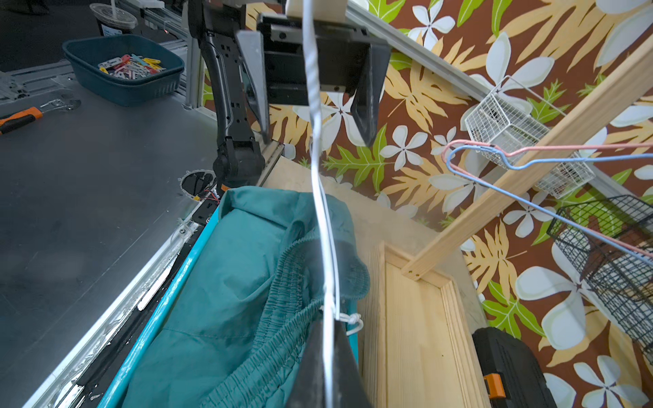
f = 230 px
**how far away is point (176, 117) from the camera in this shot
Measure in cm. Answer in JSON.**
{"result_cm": 64.3}

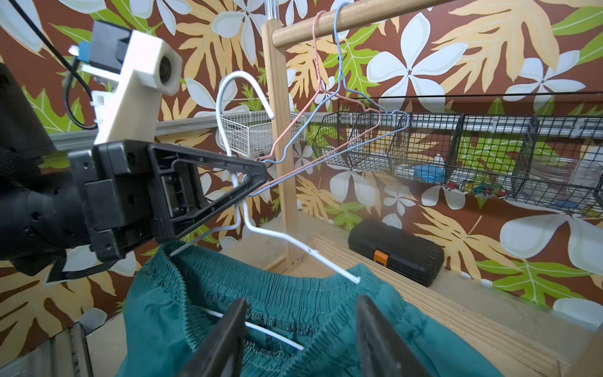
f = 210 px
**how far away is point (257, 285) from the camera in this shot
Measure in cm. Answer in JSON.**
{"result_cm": 22.6}

